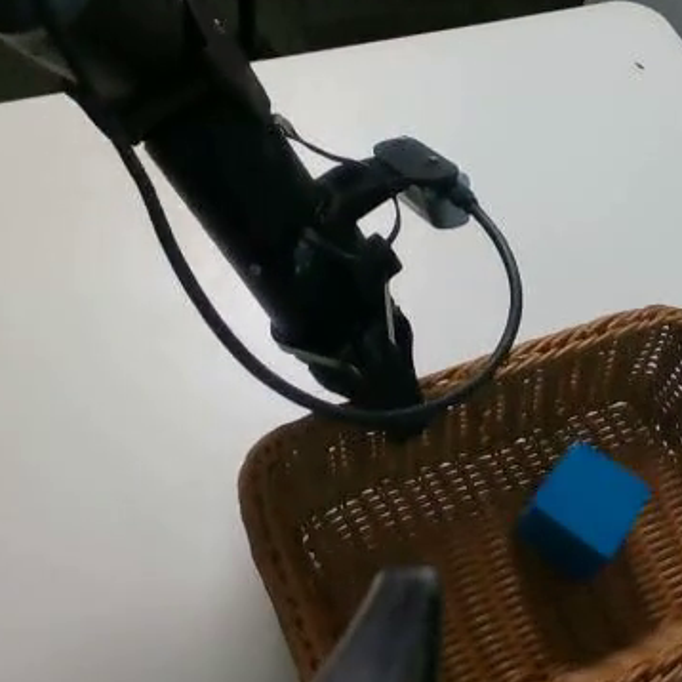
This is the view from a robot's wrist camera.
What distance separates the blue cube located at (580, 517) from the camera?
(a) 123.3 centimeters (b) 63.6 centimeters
b
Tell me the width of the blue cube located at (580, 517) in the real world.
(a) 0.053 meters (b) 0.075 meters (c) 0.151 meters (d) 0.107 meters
a
